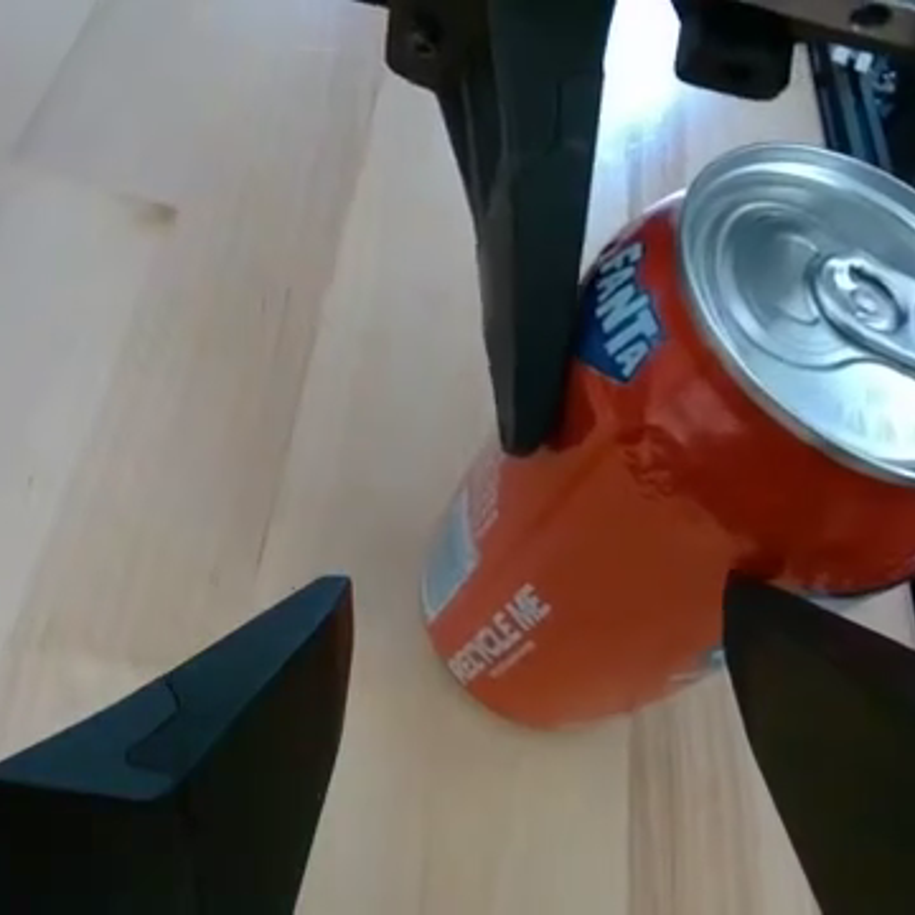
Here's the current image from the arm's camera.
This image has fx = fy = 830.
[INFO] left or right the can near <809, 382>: right
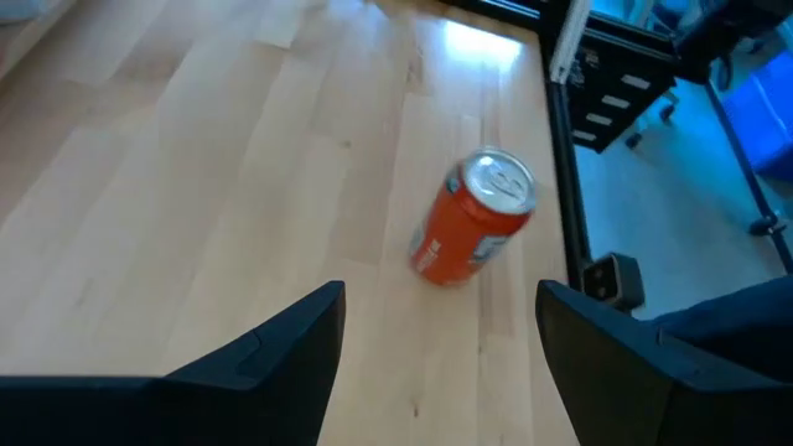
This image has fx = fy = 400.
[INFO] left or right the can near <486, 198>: right
